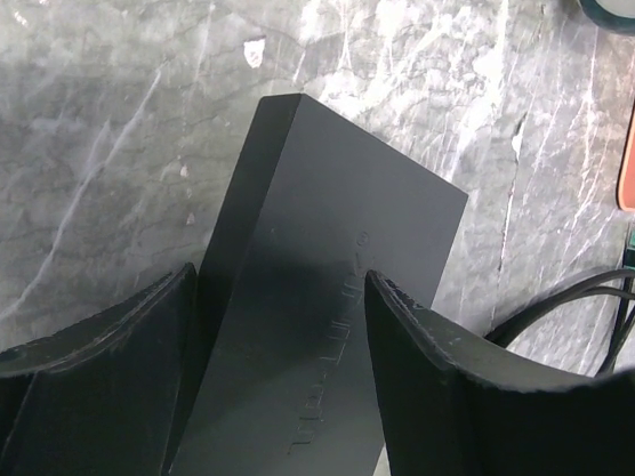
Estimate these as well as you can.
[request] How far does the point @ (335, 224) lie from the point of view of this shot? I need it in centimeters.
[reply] ~15.1cm
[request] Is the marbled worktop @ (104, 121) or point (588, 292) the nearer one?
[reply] the marbled worktop @ (104, 121)
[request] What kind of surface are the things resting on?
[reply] They are on a grey, marbled surface with pale streaks.
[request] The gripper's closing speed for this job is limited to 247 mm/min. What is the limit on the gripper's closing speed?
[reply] The gripper's closing speed is limited to 247 mm/min.
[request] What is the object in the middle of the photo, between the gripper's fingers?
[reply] A black box-like object
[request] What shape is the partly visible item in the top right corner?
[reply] Rounded
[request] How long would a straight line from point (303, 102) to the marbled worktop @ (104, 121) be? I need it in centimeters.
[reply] ~5.9cm
